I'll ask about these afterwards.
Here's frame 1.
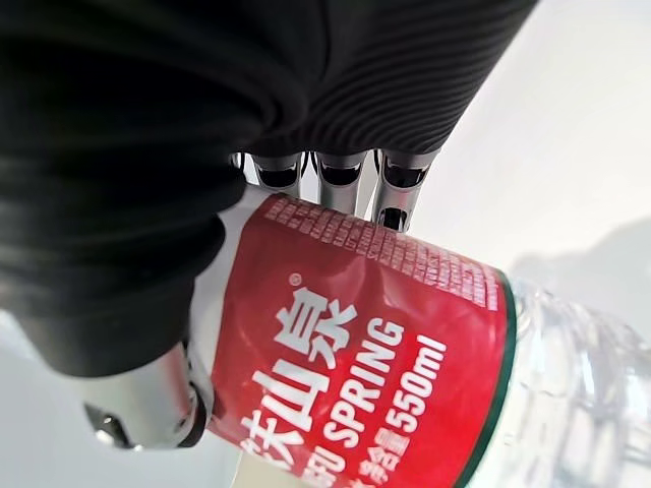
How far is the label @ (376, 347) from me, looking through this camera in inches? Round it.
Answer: 3 inches.
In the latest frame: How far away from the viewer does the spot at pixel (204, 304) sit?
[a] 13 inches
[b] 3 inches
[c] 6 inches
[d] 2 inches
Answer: b
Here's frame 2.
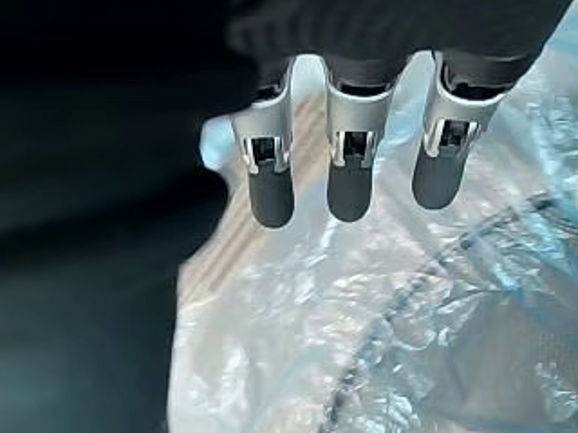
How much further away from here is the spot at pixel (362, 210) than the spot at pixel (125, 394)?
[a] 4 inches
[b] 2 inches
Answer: a
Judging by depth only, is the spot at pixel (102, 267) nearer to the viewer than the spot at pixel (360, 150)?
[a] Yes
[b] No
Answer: a
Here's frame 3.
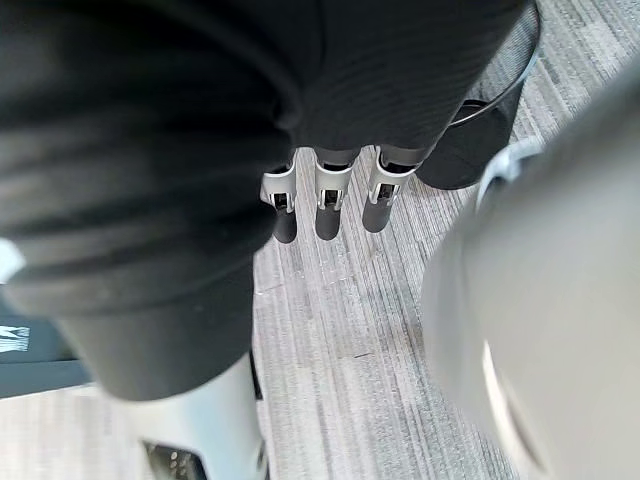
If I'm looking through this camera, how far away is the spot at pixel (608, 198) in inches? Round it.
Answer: 4 inches.
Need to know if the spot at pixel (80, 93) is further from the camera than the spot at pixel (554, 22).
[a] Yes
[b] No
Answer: b
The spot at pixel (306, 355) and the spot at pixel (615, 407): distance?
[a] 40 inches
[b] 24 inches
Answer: b
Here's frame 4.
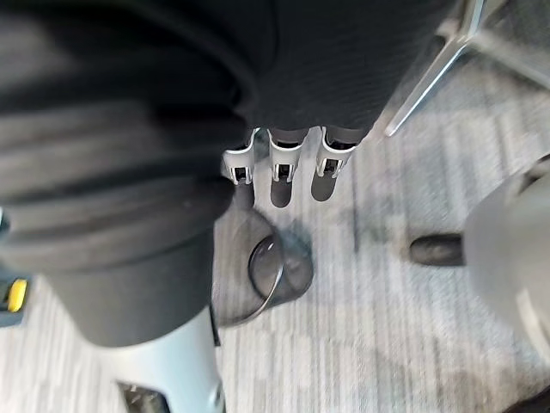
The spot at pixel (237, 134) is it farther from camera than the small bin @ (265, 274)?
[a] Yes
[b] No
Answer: b
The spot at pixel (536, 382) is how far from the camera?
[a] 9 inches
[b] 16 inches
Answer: b
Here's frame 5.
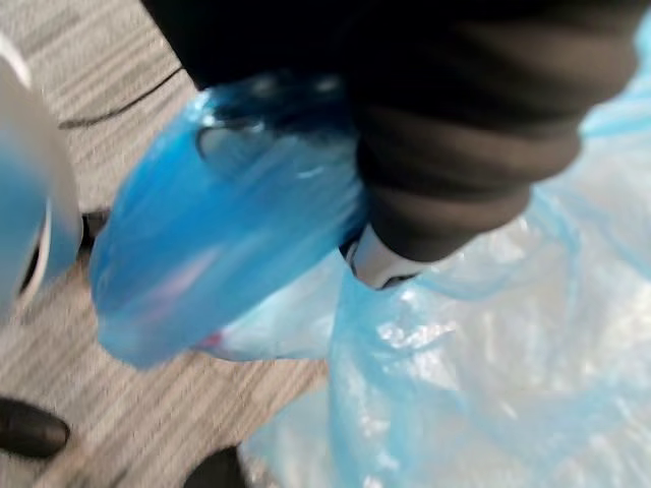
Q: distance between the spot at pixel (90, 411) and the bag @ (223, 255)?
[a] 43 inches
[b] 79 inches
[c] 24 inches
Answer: c
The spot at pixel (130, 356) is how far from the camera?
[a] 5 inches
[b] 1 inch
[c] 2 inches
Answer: a
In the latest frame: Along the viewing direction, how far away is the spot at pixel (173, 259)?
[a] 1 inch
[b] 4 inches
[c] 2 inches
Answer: b
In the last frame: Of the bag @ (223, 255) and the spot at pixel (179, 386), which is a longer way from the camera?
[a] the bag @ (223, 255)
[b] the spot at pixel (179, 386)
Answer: b
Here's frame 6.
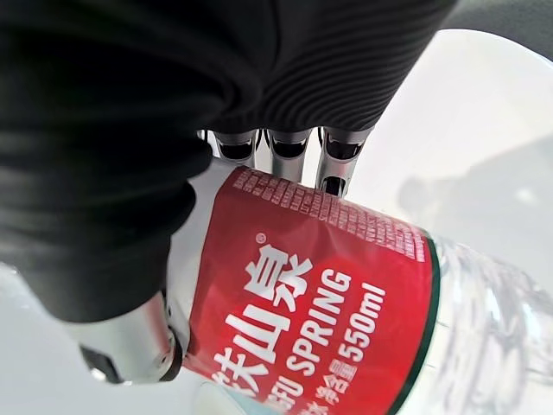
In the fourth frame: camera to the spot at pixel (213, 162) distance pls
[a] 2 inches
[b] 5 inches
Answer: a
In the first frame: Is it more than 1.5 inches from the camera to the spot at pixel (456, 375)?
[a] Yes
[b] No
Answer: a
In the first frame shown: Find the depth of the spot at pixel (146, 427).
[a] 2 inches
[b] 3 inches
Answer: b
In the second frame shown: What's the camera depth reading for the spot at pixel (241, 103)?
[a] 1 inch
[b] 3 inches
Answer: b
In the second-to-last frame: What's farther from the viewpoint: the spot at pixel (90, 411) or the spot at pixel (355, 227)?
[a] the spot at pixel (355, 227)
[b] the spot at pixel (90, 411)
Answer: b
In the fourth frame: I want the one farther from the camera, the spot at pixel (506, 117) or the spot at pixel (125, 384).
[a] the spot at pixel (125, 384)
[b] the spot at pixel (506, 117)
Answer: b
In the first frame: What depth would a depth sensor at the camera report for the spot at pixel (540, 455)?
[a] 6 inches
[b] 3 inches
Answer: b
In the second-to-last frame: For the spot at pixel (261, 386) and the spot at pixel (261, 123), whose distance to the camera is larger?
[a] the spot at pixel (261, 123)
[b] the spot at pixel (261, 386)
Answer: b
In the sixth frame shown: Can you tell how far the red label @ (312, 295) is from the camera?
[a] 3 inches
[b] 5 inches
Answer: a
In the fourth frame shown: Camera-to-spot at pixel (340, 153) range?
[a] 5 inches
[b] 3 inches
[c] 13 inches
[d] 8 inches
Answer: a
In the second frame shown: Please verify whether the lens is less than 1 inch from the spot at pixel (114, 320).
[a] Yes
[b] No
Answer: b
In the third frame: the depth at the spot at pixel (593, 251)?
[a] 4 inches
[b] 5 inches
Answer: a
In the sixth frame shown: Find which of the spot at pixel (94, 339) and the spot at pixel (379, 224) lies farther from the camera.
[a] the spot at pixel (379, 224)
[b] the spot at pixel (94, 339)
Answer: a
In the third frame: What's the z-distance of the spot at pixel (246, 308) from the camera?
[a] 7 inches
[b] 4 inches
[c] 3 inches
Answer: c
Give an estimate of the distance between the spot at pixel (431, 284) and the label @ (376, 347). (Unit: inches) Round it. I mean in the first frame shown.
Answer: 1 inch.
